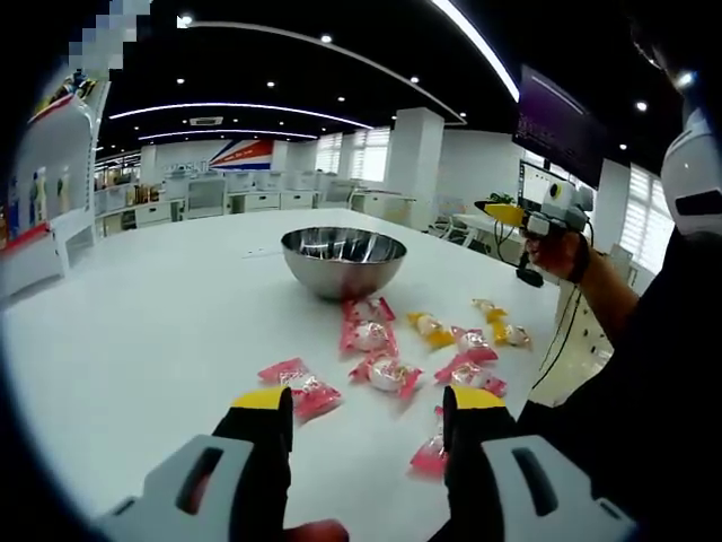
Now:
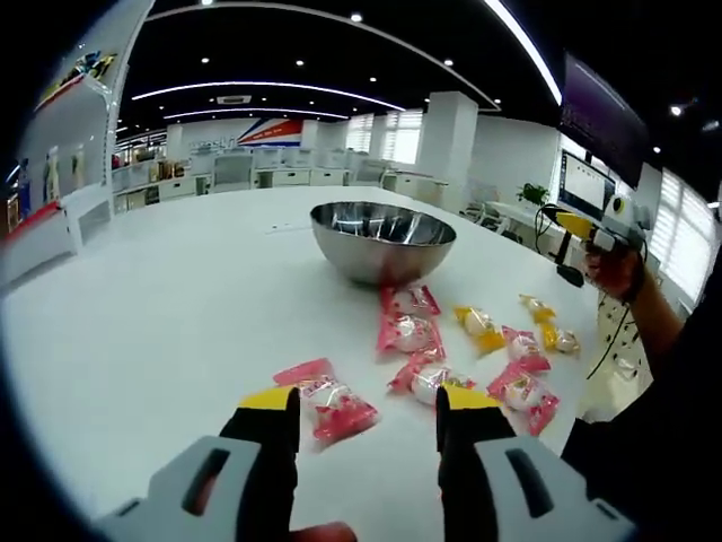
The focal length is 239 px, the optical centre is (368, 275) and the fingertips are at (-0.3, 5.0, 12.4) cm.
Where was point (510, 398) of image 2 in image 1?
[455, 382]
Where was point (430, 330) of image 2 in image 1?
[385, 332]
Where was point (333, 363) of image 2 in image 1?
[305, 360]
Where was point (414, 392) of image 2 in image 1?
[371, 380]
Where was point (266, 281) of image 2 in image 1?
[246, 300]
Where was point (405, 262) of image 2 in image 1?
[362, 278]
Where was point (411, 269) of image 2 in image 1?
[366, 284]
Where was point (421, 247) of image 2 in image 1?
[375, 265]
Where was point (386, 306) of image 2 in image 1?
[347, 315]
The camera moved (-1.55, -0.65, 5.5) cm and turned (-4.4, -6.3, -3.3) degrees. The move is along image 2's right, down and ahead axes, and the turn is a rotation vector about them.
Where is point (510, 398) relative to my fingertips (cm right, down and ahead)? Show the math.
Match in image 1: (455, 382)
Lens distortion: too large to triangulate
Estimated depth ≈ 16.3 cm
Right of the camera ≈ 12.5 cm
Down from the camera ≈ 10.9 cm
Offset = (right, down, depth) - fingertips = (12.5, 10.9, 16.3) - (-0.3, 5.0, 12.4) = (12.8, 5.9, 3.9) cm
Between the fingers? no
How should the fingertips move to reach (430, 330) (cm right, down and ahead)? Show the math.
Match in image 1: (385, 332)
Lens distortion: too large to triangulate
Estimated depth ≈ 23.4 cm
Right of the camera ≈ 6.3 cm
Down from the camera ≈ 5.6 cm
Offset = (right, down, depth) - fingertips = (6.3, 5.6, 23.4) - (-0.3, 5.0, 12.4) = (6.6, 0.6, 11.0) cm
Between the fingers? no
